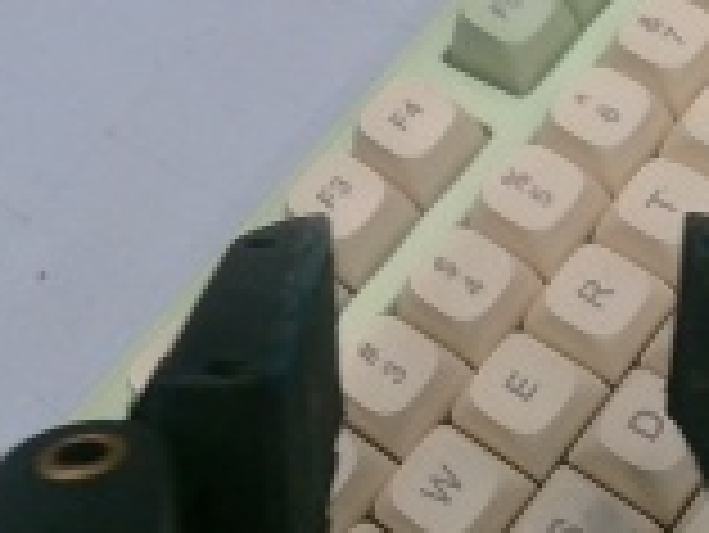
how much farther point (6, 133) is than point (178, 268): 4.9 centimeters
direct distance point (386, 490)–point (607, 110): 7.2 centimeters
measured depth of point (11, 521): 7.1 centimeters
point (386, 490) distance from lens: 14.1 centimeters
lens-to-point (634, 79) distance: 16.8 centimeters
sensor-to-point (449, 282) distance: 15.3 centimeters
distance from point (6, 133) to point (178, 268): 7.9 centimeters
point (11, 521) / point (449, 282) distance: 9.2 centimeters
